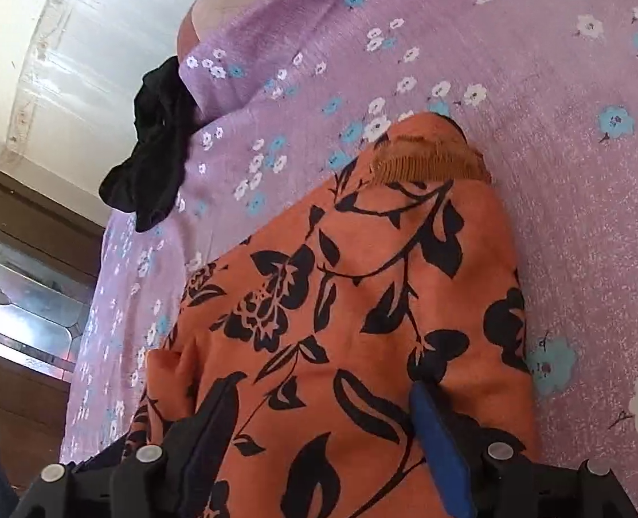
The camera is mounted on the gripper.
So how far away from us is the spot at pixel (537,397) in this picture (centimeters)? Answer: 10.4 centimeters
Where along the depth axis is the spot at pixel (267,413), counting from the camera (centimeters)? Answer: 12.7 centimeters
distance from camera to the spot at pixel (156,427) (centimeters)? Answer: 17.1 centimeters
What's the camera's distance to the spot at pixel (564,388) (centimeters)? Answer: 9.8 centimeters
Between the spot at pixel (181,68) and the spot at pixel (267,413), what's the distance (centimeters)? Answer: 59.6 centimeters
